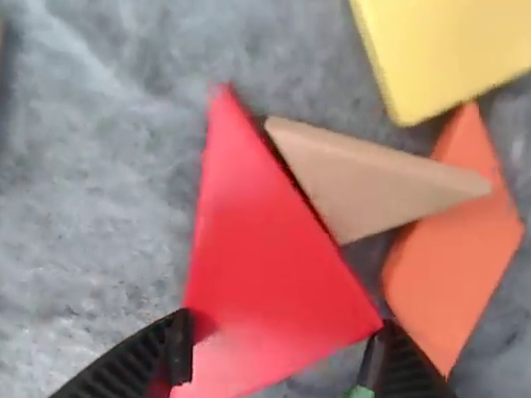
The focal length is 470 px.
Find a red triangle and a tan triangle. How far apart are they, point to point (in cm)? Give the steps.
Red triangle: pixel (264, 282), depth ≈ 11.6 cm
Tan triangle: pixel (363, 182), depth ≈ 10.5 cm
Gap across the image ≈ 3.1 cm
Depth gap = 11.6 − 10.5 = 1.1 cm
Distance = √(gap across the image² + depth gap²) = √(3.1² + 1.1²) = 3.3 cm
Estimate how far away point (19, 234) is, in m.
0.124
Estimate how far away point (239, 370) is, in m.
0.127
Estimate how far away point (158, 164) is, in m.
0.116
